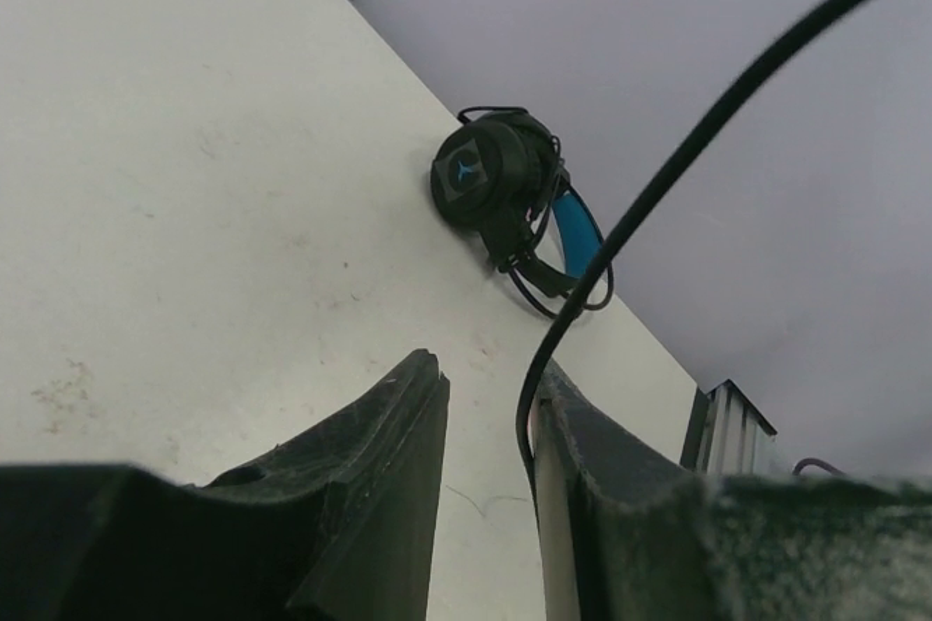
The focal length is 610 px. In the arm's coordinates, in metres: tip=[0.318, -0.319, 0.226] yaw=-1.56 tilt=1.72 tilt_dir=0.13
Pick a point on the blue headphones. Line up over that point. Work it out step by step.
Blue headphones: pixel (502, 181)
Going straight down, the gripper lands: below the picture
Offset right in the picture ~ 0.095 m
Offset up in the picture ~ 0.354 m
Picture right, in the arm's axes = (cos(yaw), sin(yaw)) = (cos(-1.56), sin(-1.56)) = (0.011, -1.000)
Picture up, in the arm's axes = (-sin(yaw), cos(yaw)) = (1.000, 0.011)
Move = offset right * picture right + offset up * picture up = 0.095 * (0.011, -1.000) + 0.354 * (1.000, 0.011) = (0.355, -0.091) m
Target = tip + move = (0.318, -0.319) + (0.355, -0.091) = (0.673, -0.410) m
Distance to move = sqrt(0.355**2 + (-0.091)**2) = 0.366 m
Lined up before the move (within 0.02 m)? 0.366 >= 0.02, so no
